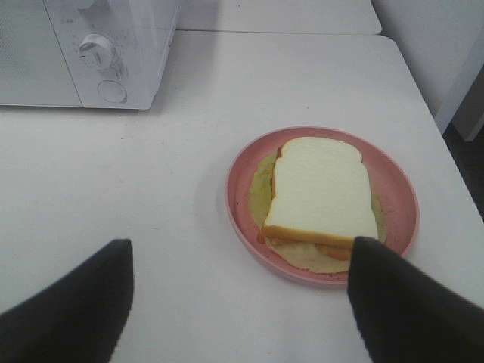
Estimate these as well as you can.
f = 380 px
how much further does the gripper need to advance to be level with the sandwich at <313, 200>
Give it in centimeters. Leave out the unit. 23.4
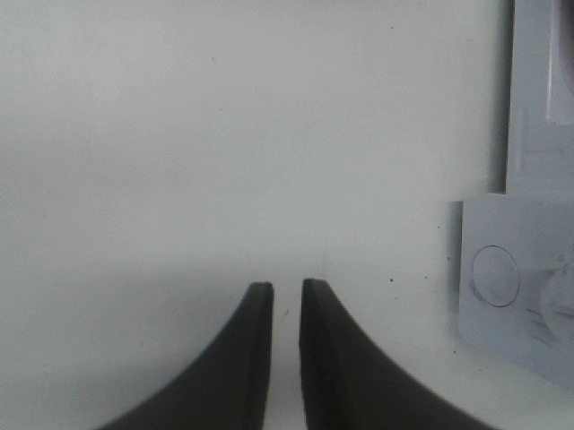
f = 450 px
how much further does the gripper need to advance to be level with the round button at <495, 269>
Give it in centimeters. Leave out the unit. 12.8
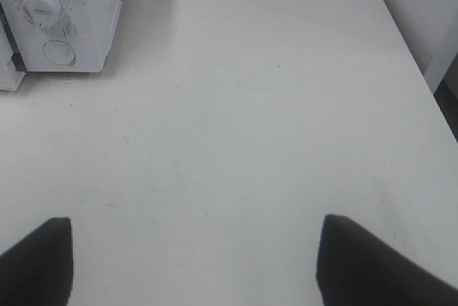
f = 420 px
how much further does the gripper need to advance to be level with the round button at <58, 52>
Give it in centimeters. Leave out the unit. 39.8
